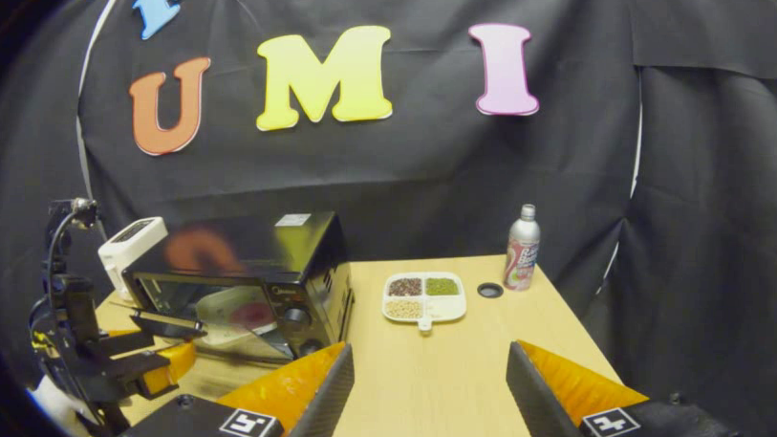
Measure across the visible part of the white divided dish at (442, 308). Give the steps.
Physical span ≈ 15.9 cm
Opposite edges: (382, 302), (465, 302)
Span in the image = 465 - 382 = 83 px
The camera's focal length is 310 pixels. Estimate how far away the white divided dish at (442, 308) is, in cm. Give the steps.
Distance = focal length · physical span / span in the image = 310 · 15.9 / 83 = 59.4 cm
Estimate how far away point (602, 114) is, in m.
0.666
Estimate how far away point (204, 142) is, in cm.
63.0
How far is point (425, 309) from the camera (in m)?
0.545
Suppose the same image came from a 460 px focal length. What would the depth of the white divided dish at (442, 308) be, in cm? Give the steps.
Distance = focal length · physical span / span in the image = 460 · 15.9 / 83 = 88.1 cm
